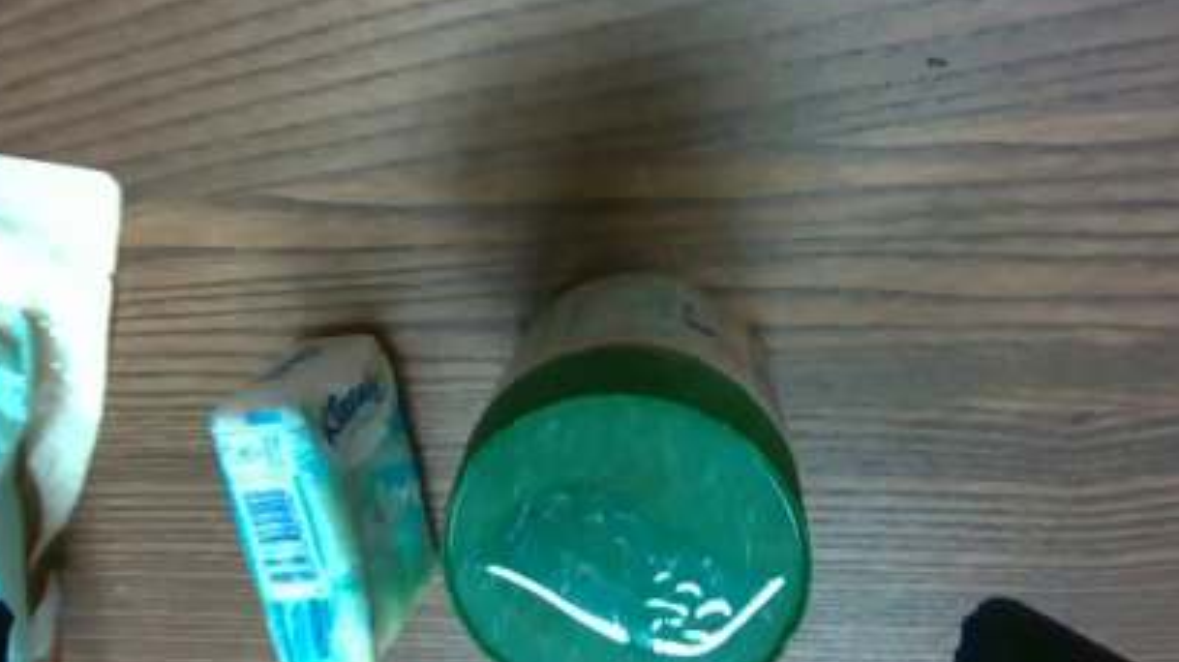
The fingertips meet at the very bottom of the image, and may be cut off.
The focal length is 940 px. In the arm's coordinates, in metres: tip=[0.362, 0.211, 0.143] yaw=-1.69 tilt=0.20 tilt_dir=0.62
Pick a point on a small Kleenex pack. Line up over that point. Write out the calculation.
Small Kleenex pack: at (317, 460)
Where the gripper would land: (563, 382)
Error right in the image ≈ -0.056 m
Error up in the image ≈ -0.033 m
Image right, in the arm's axes = (cos(yaw), sin(yaw)) = (cos(-1.69), sin(-1.69)) = (-0.119, -0.993)
Image up, in the arm's axes = (-sin(yaw), cos(yaw)) = (0.993, -0.119)
Move = error right × image right + error up × image up = -0.056 × (-0.119, -0.993) + (-0.033) × (0.993, -0.119) = (-0.026, 0.060) m
Target = tip + move = (0.362, 0.211) + (-0.026, 0.060) = (0.336, 0.271) m
Length of the move = √((-0.026)² + 0.060²) = 0.065 m
Lined up before the move (within 0.02 m)? 0.065 ≥ 0.02, so no
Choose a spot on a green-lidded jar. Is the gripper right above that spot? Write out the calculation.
Green-lidded jar: at (625, 544)
Where the gripper would land: (563, 382)
Error right in the image ≈ 0.012 m
Error up in the image ≈ -0.028 m
Image right, in the arm's axes = (cos(yaw), sin(yaw)) = (cos(-1.69), sin(-1.69)) = (-0.119, -0.993)
Image up, in the arm's axes = (-sin(yaw), cos(yaw)) = (0.993, -0.119)
Move = error right × image right + error up × image up = 0.012 × (-0.119, -0.993) + (-0.028) × (0.993, -0.119) = (-0.029, -0.009) m
Target = tip + move = (0.362, 0.211) + (-0.029, -0.009) = (0.333, 0.202) m
Length of the move = √((-0.029)² + (-0.009)²) = 0.030 m
Lined up (within 0.02 m)? 0.030 ≥ 0.02, so no
